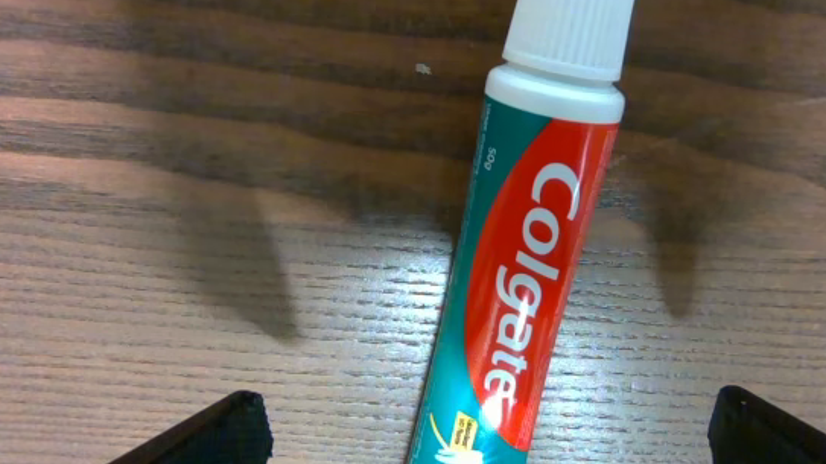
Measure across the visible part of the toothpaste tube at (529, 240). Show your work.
Real size ≈ 2.0 cm
Edge pixels: (462, 226), (580, 252)
Size in pixels = sqrt((580 - 462)^2 + (252 - 226)^2) = 121 px
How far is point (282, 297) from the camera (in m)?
0.106
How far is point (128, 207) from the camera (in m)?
0.097
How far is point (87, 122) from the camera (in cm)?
9.0
